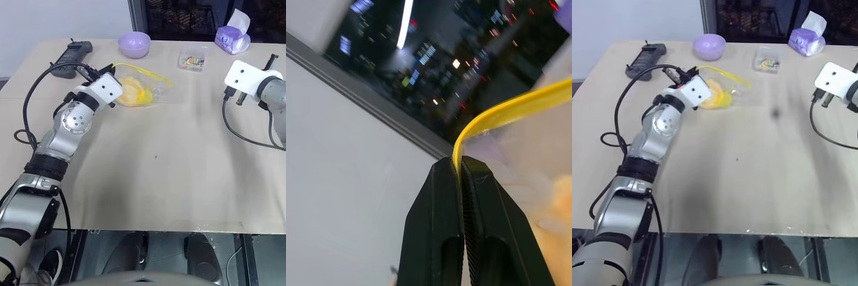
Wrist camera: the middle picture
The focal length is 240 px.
As the crow flies, the surface at [481, 170] to the surface at [372, 128] is 75.2 cm.
From where the picture was taken, the surface at [326, 79] is about 82.2 cm away.
Measured in 3D, the distance from the surface at [326, 79] to the surface at [469, 192] is 86.6 cm.
Compared with the surface at [481, 170], the surface at [373, 109] is farther from the lens by 79.6 cm.
The z-distance from the camera to the surface at [469, 192] is 7.5 cm.
In camera coordinates, the surface at [463, 196] has a depth of 8.3 cm.
